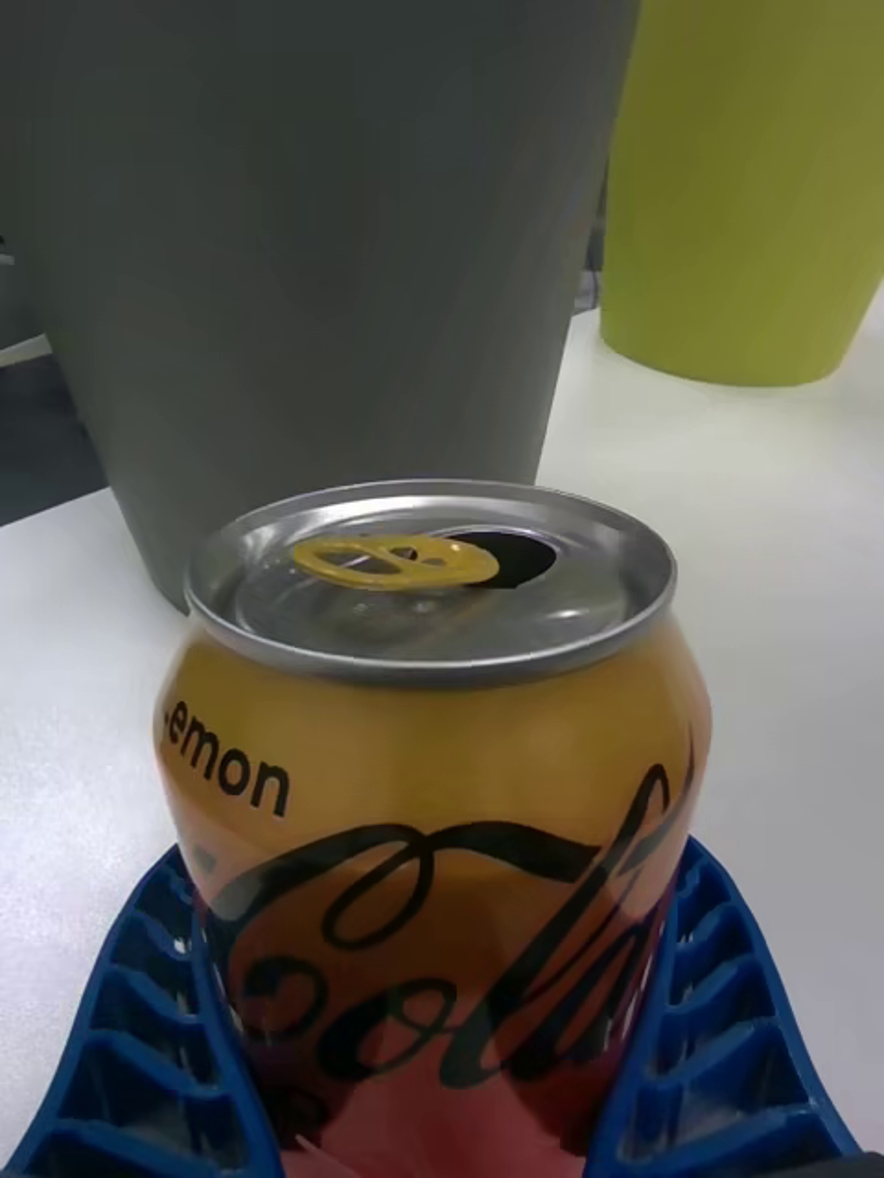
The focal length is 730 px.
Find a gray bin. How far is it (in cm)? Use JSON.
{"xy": [312, 277], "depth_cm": 16.8}
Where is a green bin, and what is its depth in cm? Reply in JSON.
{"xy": [748, 203], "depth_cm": 36.4}
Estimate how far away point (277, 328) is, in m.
0.176
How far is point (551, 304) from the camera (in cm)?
21.2
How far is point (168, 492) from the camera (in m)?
0.220
